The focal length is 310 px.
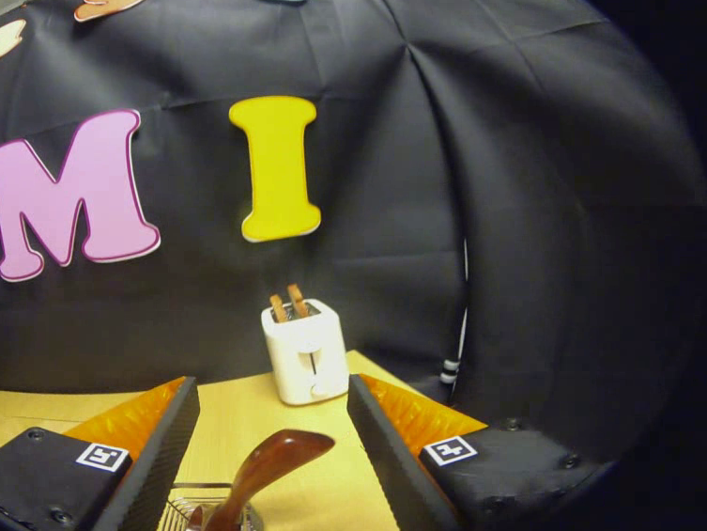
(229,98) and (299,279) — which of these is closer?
(229,98)

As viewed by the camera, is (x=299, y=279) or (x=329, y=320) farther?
(x=299, y=279)

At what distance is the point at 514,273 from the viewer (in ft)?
1.818

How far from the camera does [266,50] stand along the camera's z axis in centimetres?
44.1

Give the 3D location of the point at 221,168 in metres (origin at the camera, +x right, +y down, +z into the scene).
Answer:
(-0.222, -0.193, 0.459)

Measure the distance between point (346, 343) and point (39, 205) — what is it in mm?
731

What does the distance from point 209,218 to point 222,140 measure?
0.535 ft

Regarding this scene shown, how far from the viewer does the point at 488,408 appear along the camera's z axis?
590mm

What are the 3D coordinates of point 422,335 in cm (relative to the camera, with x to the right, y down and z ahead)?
(17.6, 18.9, 69.6)

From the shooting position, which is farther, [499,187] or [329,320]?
[499,187]

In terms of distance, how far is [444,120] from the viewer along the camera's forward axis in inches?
23.68

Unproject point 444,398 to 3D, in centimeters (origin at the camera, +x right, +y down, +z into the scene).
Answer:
(26.8, 38.7, 69.9)

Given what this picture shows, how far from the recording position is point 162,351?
50.4 centimetres

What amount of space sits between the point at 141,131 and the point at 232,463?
62.9cm

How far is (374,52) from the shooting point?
541mm

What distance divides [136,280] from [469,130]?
770mm

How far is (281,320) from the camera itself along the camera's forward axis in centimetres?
51.3

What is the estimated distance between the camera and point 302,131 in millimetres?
501

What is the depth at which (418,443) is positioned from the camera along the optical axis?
0.281 feet

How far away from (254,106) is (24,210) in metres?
0.496

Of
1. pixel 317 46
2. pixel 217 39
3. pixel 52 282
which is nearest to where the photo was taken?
pixel 52 282

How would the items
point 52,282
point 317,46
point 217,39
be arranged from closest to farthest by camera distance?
point 52,282 < point 217,39 < point 317,46
